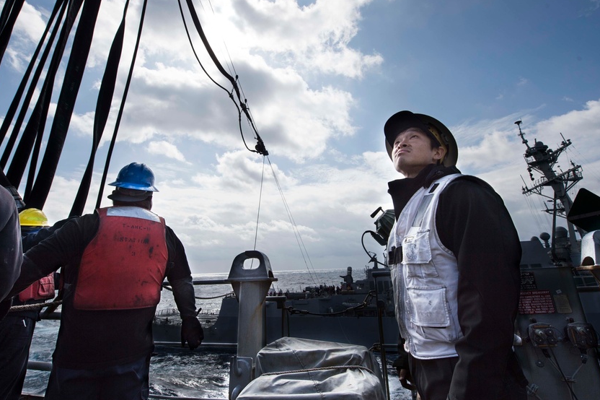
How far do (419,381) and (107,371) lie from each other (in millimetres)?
1921

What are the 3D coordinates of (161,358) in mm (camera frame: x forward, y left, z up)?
(26415, 11303, -12827)

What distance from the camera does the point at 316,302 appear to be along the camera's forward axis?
24.4m

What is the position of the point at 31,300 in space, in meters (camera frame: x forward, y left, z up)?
(3.47, 2.91, -1.08)

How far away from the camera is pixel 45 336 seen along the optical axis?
1230 inches

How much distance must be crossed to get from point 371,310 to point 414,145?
2360 cm

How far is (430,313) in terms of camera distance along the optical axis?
142 centimetres

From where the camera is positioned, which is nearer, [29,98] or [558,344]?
[558,344]

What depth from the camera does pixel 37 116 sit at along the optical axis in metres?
3.32

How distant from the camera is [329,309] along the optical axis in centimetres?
2533

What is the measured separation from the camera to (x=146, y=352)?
7.67ft

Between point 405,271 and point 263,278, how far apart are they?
1.63m

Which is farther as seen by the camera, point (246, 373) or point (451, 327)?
point (246, 373)

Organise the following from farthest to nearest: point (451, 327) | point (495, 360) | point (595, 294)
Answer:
point (595, 294) → point (451, 327) → point (495, 360)

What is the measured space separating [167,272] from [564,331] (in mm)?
3164

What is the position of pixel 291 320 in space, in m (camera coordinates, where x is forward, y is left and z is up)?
(24.56, 0.64, -9.08)

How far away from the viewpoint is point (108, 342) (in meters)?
2.15

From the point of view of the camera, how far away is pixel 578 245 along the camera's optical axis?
25.1 metres

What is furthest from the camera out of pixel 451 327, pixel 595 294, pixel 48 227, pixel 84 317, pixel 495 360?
pixel 595 294

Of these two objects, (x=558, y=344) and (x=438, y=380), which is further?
(x=558, y=344)

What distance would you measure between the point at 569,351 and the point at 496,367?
2.03m

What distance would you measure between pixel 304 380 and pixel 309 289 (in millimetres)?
29914

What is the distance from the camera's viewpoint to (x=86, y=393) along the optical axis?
2102mm
